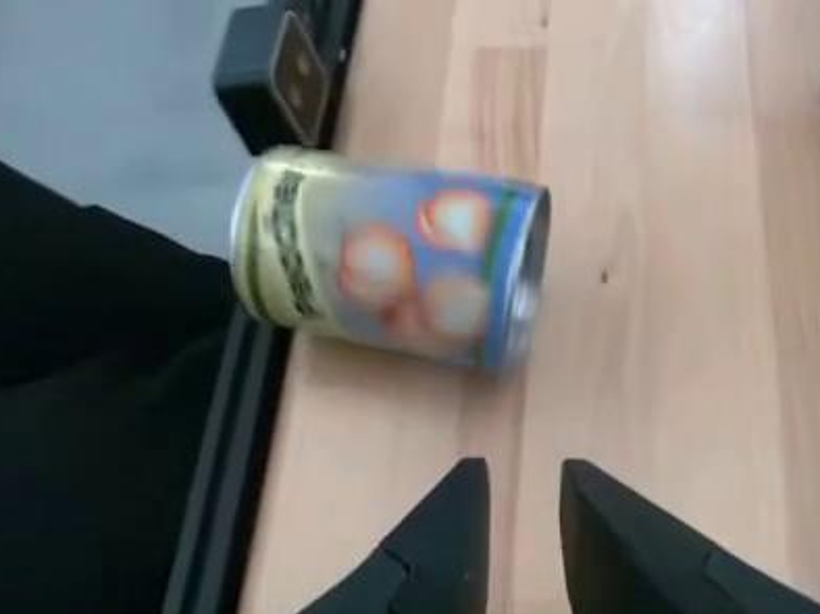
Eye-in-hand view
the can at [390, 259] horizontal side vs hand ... Left.
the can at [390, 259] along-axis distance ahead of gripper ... 13 centimeters.
